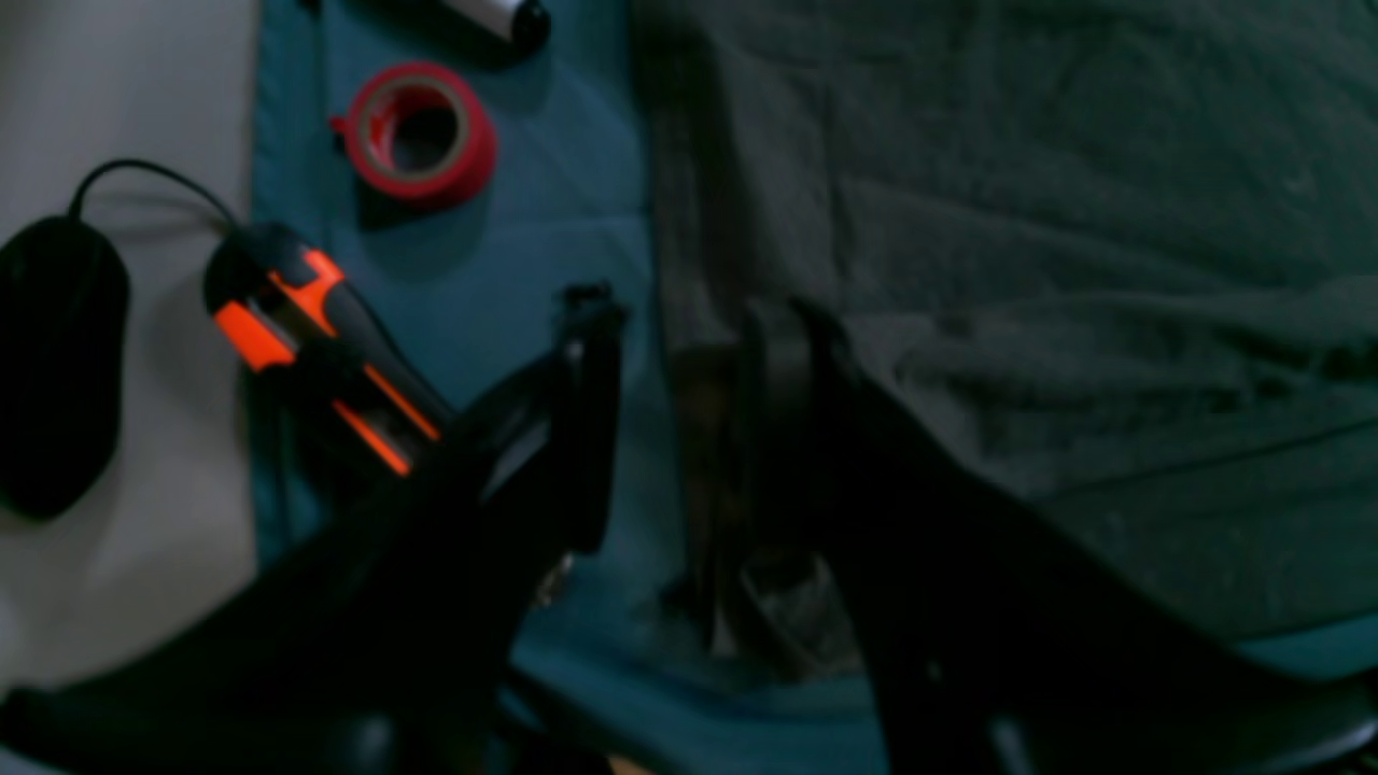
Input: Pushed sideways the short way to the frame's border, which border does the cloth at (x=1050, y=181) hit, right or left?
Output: right
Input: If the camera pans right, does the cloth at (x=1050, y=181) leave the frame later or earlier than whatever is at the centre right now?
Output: later
